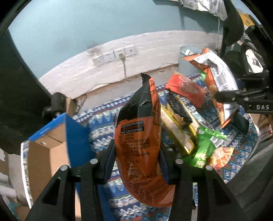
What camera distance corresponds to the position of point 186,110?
0.925ft

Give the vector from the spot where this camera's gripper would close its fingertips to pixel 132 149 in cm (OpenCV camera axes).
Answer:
(-0.3, -0.4, -4.2)

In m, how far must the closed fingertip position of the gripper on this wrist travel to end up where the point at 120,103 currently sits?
0.224

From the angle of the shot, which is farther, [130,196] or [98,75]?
[98,75]

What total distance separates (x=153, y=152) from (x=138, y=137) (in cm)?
2.0

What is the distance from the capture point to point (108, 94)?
34.96 inches

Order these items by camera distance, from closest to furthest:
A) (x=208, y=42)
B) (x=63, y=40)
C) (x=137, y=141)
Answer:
(x=137, y=141) → (x=63, y=40) → (x=208, y=42)

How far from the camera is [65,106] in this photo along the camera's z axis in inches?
29.18

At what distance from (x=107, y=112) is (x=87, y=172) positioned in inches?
10.83

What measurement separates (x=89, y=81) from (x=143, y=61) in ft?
1.621

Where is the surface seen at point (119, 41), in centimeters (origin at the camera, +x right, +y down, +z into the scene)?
(-11.4, -52.5, 60.7)

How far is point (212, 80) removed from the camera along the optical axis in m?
0.140

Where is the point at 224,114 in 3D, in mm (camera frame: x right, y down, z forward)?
(150, 0, 130)

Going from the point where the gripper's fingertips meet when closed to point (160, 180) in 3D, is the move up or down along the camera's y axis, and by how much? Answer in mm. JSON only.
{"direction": "down", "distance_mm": 35}

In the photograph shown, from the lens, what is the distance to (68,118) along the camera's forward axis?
22.7cm

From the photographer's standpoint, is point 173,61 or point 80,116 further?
point 173,61

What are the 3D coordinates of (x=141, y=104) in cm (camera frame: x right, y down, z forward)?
(0.5, -1.0, 9.4)

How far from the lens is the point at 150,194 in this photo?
8.9 cm

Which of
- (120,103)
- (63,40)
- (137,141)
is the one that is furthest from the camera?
(63,40)

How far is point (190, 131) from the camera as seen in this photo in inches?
10.00

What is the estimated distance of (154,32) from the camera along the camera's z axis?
60.8cm

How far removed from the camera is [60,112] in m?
0.656

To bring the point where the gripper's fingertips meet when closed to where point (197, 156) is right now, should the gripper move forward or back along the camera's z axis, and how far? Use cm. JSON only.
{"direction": "forward", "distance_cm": 5.1}

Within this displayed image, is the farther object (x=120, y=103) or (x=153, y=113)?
(x=120, y=103)

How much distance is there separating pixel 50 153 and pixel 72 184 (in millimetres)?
386

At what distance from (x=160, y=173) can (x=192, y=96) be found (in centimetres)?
30.1
